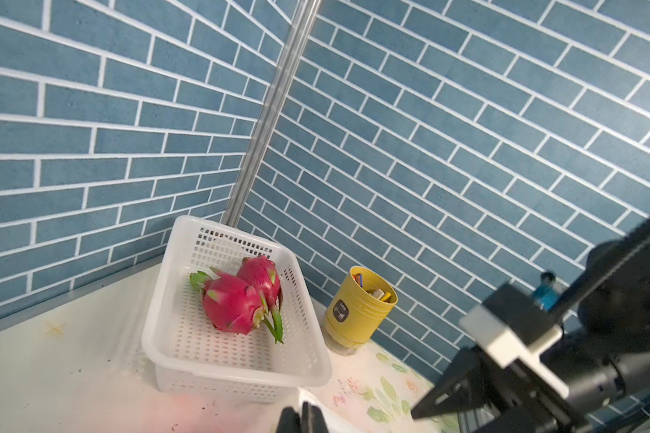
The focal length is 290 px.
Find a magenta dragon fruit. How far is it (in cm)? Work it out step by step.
Position in the image: (235, 305)
Endpoints: (207, 317), (259, 290)
Apparent size = √((259 - 207)² + (317 - 290)²) = 59 px
True size ≈ 9.5 cm
Distance from the camera = focal length × true size / apparent size = 290 × 9.5 / 59 = 46.7 cm
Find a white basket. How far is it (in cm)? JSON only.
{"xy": [205, 369], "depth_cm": 34.5}
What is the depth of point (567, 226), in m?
0.578
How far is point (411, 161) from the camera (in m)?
0.647
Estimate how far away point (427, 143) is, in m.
0.626
